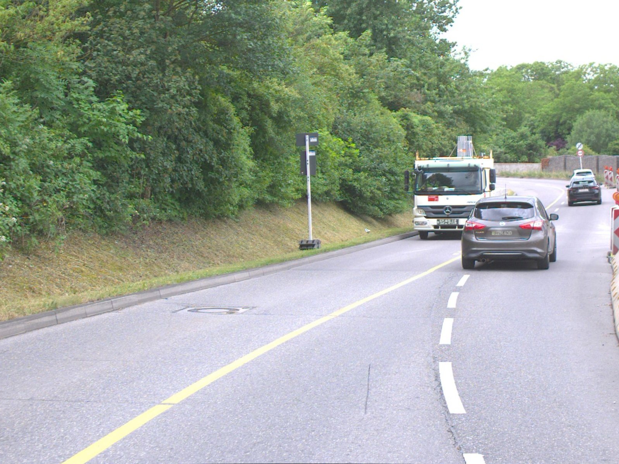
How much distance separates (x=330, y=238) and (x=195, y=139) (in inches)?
273

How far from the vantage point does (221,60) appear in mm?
29681

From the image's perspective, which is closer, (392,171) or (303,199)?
(303,199)

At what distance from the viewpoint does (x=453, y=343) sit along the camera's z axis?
46.1 feet

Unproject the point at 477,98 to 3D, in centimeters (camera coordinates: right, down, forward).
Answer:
(767, -606, 6037)

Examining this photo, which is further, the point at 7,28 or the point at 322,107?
the point at 322,107

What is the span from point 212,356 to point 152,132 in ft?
40.3

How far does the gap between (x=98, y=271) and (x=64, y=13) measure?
4.44 metres

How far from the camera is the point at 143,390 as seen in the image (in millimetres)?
10470

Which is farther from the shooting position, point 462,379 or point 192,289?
point 192,289

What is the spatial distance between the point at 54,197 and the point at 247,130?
8.83 m

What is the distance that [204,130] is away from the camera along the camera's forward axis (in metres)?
29.1

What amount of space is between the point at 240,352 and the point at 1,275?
708 centimetres

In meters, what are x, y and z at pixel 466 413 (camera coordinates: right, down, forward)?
(1.15, 1.32, 9.73)

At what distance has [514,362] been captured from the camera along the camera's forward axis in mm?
12589

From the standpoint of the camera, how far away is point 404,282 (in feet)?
76.5

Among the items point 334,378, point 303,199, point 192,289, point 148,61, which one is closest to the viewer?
point 334,378

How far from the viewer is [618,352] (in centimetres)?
1351

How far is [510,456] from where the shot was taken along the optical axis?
318 inches

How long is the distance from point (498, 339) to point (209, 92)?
1267 centimetres

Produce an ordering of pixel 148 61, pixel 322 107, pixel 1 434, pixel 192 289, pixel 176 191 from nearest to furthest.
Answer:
1. pixel 1 434
2. pixel 192 289
3. pixel 148 61
4. pixel 176 191
5. pixel 322 107

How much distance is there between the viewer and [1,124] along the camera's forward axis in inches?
810

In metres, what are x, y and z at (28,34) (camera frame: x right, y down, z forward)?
(-4.98, -3.48, 23.42)
